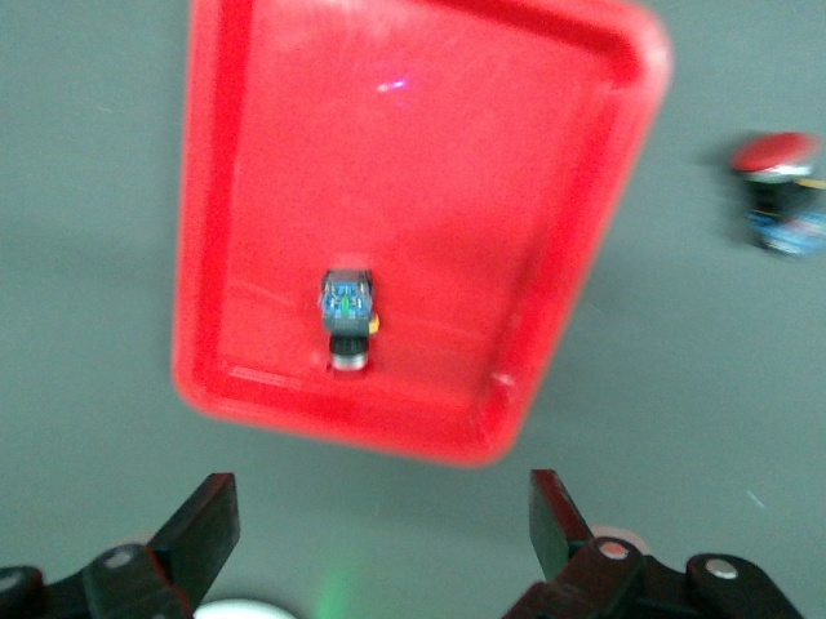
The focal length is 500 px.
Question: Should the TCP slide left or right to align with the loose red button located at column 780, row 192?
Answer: For the loose red button located at column 780, row 192, it's right.

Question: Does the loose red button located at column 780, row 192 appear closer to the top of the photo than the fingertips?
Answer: Yes.

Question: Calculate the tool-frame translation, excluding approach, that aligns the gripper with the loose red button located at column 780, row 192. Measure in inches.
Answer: The sideways and vertical offset from the gripper's axis to the loose red button located at column 780, row 192 is 9.7 inches right and 5.0 inches up.

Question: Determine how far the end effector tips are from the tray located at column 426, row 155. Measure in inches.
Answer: Looks like 9.4 inches.

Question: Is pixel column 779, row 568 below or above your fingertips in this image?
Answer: Pixel column 779, row 568 appears below the fingertips in the image.

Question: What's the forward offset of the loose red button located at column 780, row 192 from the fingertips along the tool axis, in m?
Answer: Around 0.171 metres forward.

